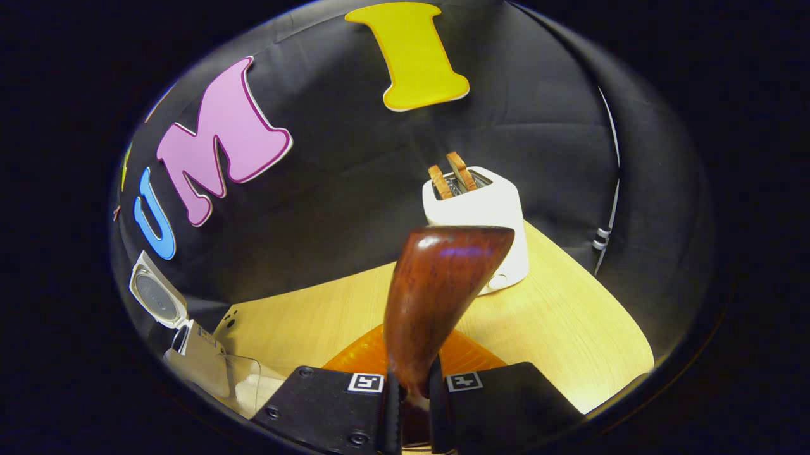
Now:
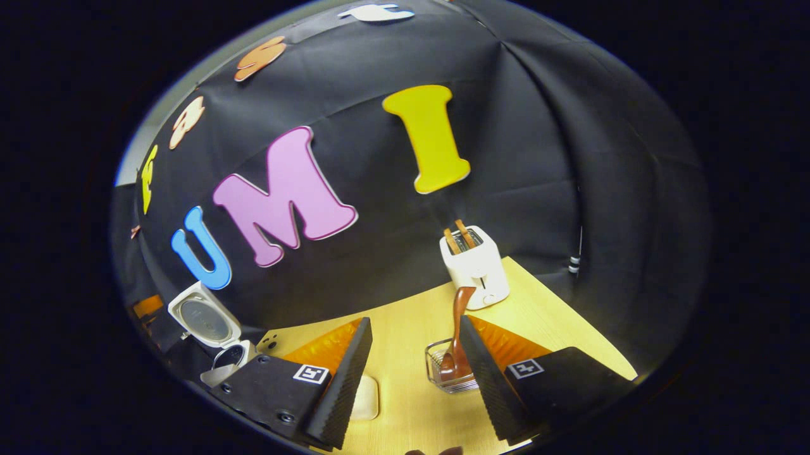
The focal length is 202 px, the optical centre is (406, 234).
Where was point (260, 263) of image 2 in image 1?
[193, 221]
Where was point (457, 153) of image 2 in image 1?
[449, 67]
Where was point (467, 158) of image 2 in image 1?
[465, 75]
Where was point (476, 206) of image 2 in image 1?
[479, 140]
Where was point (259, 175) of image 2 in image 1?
[195, 116]
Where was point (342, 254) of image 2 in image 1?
[282, 205]
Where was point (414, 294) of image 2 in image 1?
[388, 264]
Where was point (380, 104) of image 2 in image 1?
[342, 18]
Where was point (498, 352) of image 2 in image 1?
on the gripper
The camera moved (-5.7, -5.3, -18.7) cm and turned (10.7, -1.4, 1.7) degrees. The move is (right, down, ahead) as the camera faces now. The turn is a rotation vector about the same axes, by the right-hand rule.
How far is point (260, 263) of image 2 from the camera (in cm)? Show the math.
Match in image 1: (193, 221)
Lens distortion: too large to triangulate
Depth by eye: about 48.6 cm
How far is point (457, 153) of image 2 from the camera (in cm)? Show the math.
Match in image 1: (449, 67)
Lens distortion: too large to triangulate
Depth by eye: about 46.1 cm
